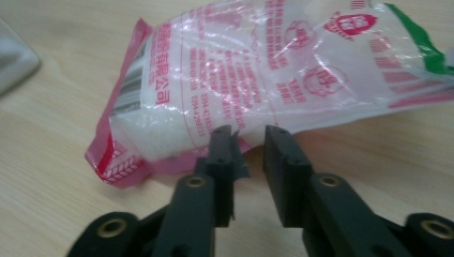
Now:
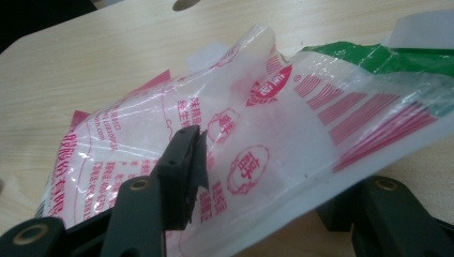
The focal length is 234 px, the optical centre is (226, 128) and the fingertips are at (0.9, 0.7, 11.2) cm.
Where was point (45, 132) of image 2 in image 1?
[87, 31]
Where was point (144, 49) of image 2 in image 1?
out of view
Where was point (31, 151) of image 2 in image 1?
[72, 43]
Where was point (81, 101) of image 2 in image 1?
[127, 14]
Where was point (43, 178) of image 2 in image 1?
[87, 68]
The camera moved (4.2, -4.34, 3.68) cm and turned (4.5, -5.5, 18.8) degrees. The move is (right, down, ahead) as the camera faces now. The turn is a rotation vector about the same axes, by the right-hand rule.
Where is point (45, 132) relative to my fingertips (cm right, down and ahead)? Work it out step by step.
Same point in image 1: (87, 31)
Lens distortion: small
Without the rotation = (87, 31) rotated by (-4.5, 5.5, -18.8) degrees = (99, 98)
Parallax in x = 99 - 45 = 54 px
Pixels from centre = 99 - 226 = -127 px
Depth = (focal length * move right - pixels from centre * move ahead) / parallax = (234 * 4.2 - (-127) * 3.68) / 54 = (982.8 - (-467.36)) / 54 = 1450.16 / 54 = 26.9 cm
Right of the camera: about -21.1 cm
Down from the camera: about 0.4 cm
From the fingertips = (right, down, depth) - fingertips = (-21.1, 0.4, 26.9) - (0.9, 0.7, 11.2) = (-22.0, -0.3, 15.7) cm
Would closing now pinch that exact spot? no
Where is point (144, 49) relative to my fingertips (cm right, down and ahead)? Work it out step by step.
Same point in image 1: out of view, so can't triangulate
Depth by eye: about 28.7 cm
Right of the camera = (x - centre x) * depth / focal length = (144 - 226) * 28.7 / 234 = -10.1 cm
Down from the camera = (y - centre y) * depth / focal length = (49 - 128) * 28.7 / 234 = -9.7 cm
From the fingertips = (right, down, depth) - fingertips = (-10.1, -9.7, 28.7) - (0.9, 0.7, 11.2) = (-11.0, -10.4, 17.5) cm
Would closing now pinch that exact spot? no
